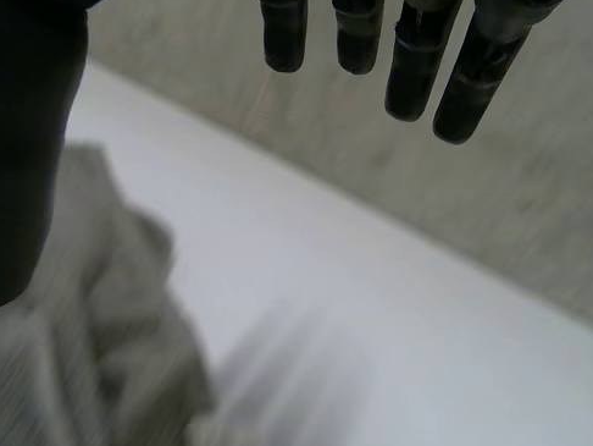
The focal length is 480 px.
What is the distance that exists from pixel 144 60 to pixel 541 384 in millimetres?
734

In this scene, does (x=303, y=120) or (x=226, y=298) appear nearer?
(x=226, y=298)

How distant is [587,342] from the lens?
631mm

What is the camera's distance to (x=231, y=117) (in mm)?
771

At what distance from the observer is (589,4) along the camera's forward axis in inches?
22.51

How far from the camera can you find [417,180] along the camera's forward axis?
0.696m

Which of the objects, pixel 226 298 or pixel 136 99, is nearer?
pixel 226 298

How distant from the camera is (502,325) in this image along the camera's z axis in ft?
1.950

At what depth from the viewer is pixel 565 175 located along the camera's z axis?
62.9 cm

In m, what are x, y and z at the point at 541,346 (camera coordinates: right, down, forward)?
(0.292, 0.148, 0.586)

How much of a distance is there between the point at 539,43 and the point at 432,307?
0.340m

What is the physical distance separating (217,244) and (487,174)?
377 millimetres

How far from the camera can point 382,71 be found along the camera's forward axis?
26.30 inches

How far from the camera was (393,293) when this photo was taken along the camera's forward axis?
0.571 metres

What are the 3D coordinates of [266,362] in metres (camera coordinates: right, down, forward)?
(-0.027, 0.125, 0.426)

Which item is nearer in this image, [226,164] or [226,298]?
[226,298]

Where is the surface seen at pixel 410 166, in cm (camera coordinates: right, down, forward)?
(16.0, -7.9, 69.4)

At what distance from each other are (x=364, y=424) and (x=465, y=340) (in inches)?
7.52

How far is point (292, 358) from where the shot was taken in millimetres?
439

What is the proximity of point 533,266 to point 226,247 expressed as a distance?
428 mm

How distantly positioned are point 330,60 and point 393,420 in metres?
0.483
